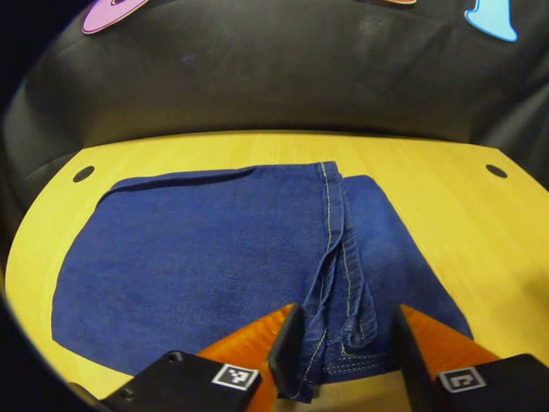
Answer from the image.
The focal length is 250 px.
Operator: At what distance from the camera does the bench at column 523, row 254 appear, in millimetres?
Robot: Looks like 176 millimeters.
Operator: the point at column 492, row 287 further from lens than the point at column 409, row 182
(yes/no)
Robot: No
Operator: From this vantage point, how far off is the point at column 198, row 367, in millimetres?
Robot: It's about 76 millimeters away.
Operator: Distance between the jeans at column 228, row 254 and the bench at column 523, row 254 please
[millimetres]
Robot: Around 332 millimeters.
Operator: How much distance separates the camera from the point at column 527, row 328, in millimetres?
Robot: Somewhere near 109 millimeters.
